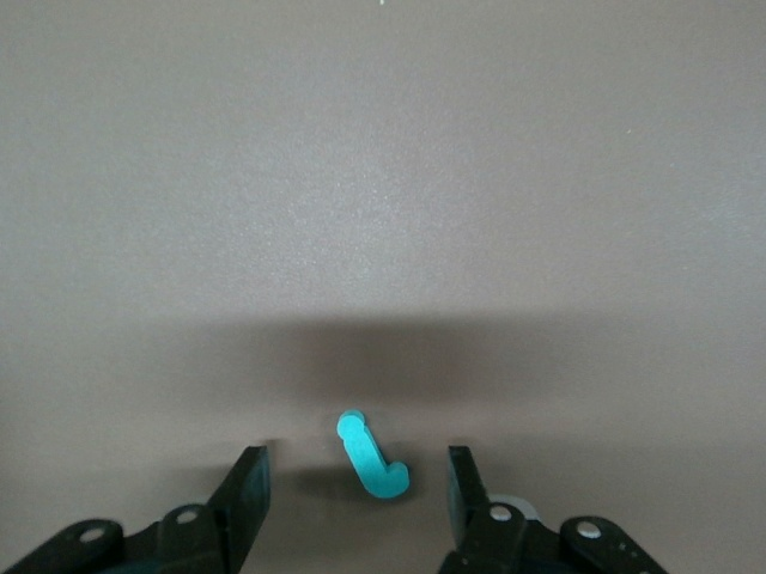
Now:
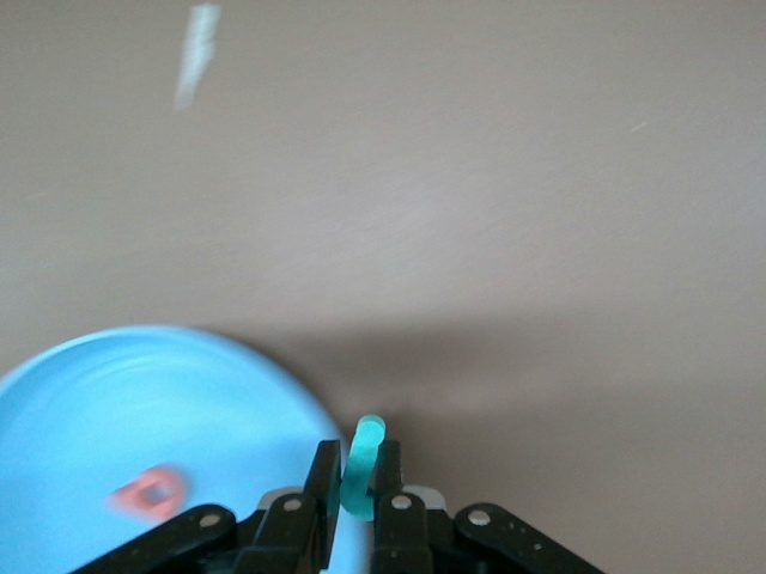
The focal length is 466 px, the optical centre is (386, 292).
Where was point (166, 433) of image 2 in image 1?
out of view
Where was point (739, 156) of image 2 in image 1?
[522, 61]
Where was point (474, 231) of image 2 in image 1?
[128, 128]
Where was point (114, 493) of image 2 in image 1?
out of view
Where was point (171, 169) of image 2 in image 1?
out of view
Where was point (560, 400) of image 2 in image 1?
[235, 387]
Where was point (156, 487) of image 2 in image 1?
out of view
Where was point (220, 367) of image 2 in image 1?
out of view
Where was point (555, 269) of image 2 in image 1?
[243, 196]
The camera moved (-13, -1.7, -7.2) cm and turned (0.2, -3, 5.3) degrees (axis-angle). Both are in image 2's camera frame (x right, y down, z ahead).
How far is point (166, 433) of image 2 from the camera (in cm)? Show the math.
Same point in image 1: out of view, so can't triangulate
Depth ≈ 23.2 cm
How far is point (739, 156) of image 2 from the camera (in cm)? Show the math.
Same point in image 1: (522, 61)
Lens distortion: small
With the camera's turn undone = (522, 61) rotated by (-0.2, 3, -5.3) degrees = (526, 47)
Disparity in x = 526 − 739 = -213 px
Pixels from centre = 526 − 386 = 140 px
Depth = (focal length × move right − pixels from centre × move ahead) ÷ disparity = (466 × (-13) − 140 × (-7.2)) ÷ (-213) = (-6058 − (-1008)) ÷ (-213) = -5050 ÷ (-213) = 23.7 cm
